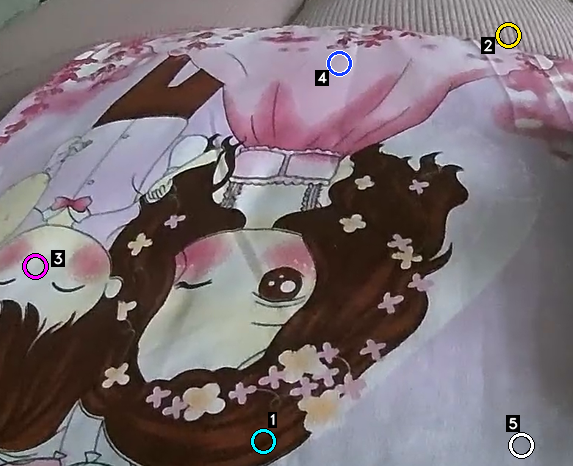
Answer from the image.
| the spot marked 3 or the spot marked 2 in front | the spot marked 3 |
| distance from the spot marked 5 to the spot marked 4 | 12 inches |
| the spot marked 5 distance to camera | 5 inches |
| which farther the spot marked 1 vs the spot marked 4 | the spot marked 4 |
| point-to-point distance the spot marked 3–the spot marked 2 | 18 inches |
